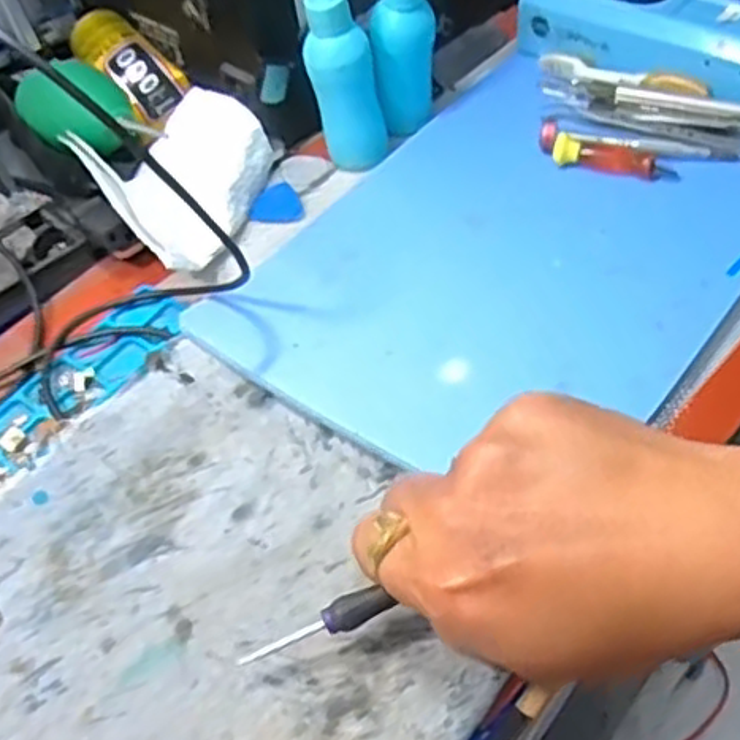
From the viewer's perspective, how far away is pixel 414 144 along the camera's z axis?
0.521 meters

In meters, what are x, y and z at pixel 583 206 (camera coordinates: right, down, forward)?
(0.111, -0.085, 0.462)

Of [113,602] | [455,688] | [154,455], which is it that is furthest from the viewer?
[154,455]

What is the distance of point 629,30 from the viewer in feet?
1.686

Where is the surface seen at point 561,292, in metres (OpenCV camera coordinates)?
(0.093, -0.037, 0.428)

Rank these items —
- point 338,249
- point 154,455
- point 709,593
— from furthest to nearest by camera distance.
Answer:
1. point 338,249
2. point 154,455
3. point 709,593

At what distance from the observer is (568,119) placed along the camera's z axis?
50.1 cm

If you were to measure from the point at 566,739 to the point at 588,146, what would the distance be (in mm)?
323

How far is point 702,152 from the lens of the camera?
0.476 metres

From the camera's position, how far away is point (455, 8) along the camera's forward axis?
1.931 feet

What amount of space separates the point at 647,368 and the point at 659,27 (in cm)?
23.3

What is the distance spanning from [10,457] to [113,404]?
49mm

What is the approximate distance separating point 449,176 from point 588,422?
247 millimetres

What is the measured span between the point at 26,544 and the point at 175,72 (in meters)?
0.301

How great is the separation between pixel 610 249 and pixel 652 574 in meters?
0.225

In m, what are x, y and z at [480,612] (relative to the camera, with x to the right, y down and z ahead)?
(0.034, 0.074, 0.270)

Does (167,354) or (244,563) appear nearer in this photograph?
(244,563)

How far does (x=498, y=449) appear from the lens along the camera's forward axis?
0.931 feet

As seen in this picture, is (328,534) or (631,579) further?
(328,534)

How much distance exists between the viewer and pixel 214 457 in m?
0.389

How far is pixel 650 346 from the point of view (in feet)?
1.298

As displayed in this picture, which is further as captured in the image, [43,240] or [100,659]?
[43,240]

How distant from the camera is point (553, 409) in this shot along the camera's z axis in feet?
0.944
